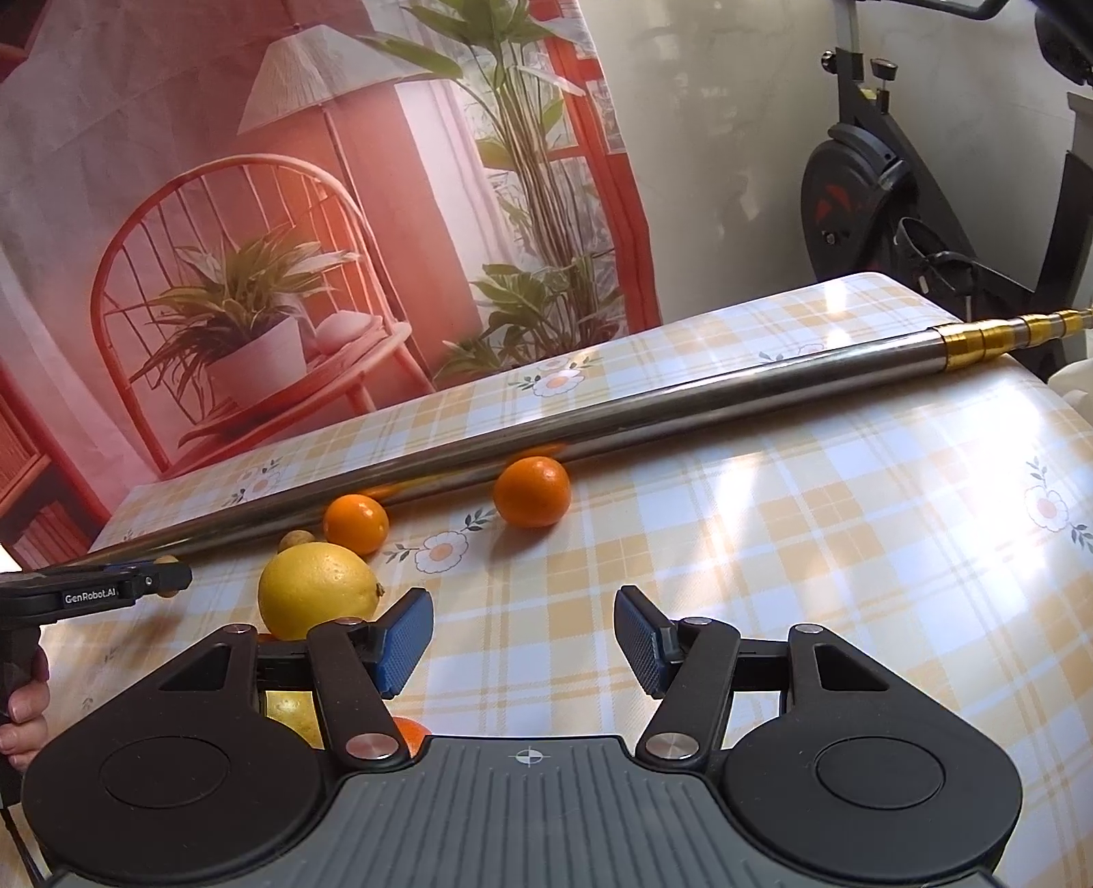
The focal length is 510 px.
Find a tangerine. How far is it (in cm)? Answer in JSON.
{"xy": [533, 494], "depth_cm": 24.9}
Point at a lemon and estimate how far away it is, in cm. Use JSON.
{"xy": [309, 584], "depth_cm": 21.5}
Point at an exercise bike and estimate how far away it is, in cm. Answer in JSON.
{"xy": [874, 211], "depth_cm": 69.9}
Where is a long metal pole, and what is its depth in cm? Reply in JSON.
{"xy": [593, 429], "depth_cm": 27.7}
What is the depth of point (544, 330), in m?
0.85
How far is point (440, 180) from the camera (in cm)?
64.7
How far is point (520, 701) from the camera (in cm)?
19.3
